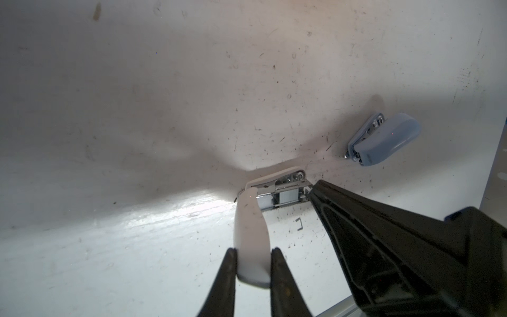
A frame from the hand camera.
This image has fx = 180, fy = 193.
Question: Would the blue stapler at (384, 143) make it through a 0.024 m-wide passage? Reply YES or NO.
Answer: NO.

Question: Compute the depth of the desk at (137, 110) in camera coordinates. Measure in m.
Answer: It's roughly 0.106 m from the lens.

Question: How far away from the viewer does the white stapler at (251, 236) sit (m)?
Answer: Approximately 0.091 m.

